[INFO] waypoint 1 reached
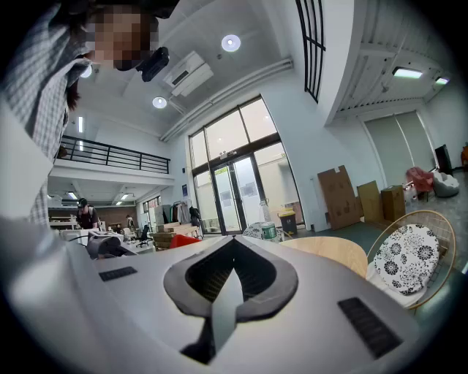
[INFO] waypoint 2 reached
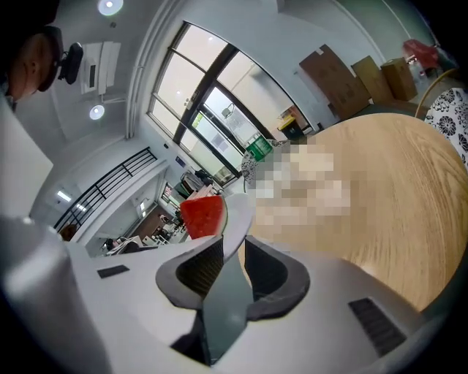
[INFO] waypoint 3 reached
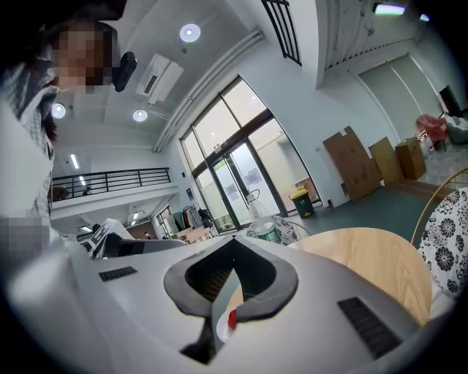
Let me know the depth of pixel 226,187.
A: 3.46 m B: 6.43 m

A: 3.46 m

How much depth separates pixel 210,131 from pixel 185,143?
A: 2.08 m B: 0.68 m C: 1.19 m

B: 0.68 m

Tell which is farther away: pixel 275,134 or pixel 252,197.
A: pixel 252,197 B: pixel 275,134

B: pixel 275,134

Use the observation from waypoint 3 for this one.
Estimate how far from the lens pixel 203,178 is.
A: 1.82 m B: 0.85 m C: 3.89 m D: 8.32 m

C: 3.89 m

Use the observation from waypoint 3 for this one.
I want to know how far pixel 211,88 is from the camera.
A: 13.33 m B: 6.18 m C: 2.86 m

C: 2.86 m

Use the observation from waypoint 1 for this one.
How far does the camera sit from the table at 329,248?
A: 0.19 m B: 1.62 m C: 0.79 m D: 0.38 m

D: 0.38 m

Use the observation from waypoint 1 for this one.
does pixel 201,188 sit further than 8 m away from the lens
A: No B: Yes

A: No

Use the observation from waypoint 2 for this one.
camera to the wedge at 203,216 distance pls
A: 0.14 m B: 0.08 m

A: 0.14 m

